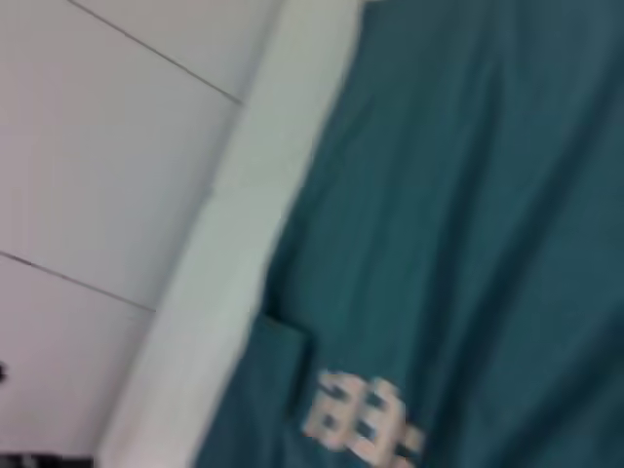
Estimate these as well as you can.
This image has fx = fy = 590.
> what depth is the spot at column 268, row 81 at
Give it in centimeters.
About 99.7 centimetres
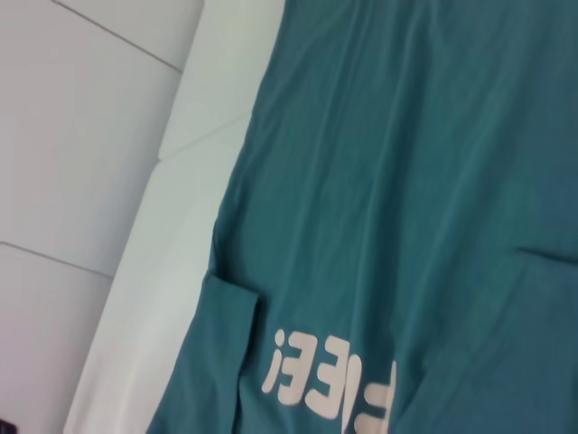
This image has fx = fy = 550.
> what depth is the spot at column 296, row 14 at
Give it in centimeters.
About 65.3 centimetres
